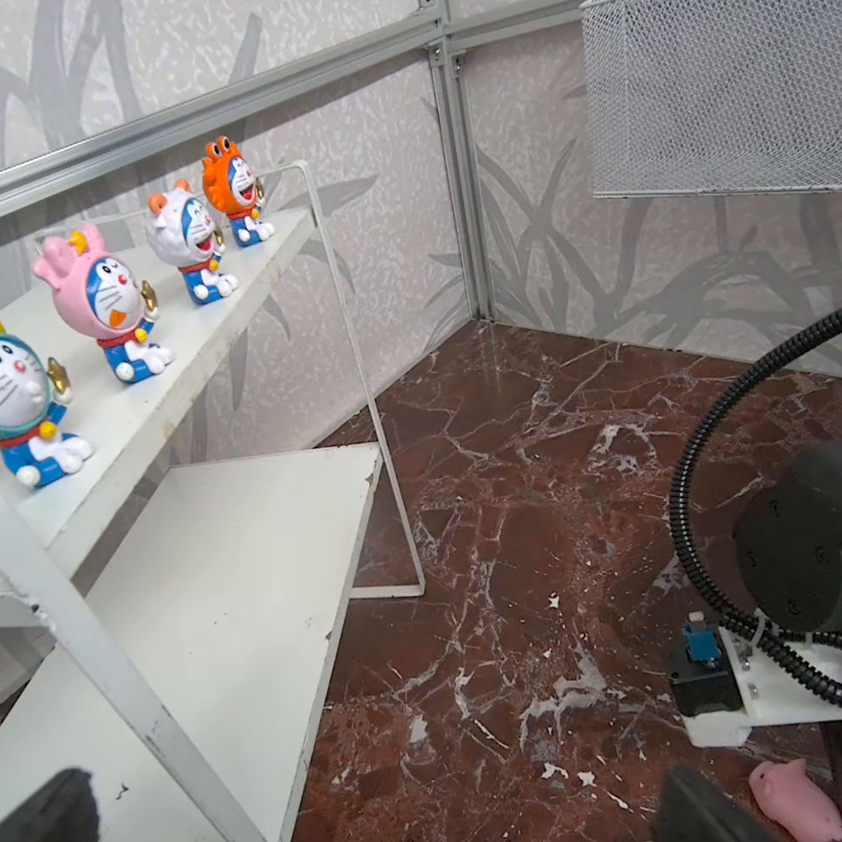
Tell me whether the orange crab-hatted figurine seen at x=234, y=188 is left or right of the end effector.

left

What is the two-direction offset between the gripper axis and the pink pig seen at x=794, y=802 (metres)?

right: 0.254, down: 0.235

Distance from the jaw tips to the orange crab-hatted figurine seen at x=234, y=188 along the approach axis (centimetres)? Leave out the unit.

27.3

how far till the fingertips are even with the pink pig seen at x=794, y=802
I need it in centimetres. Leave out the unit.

16.2

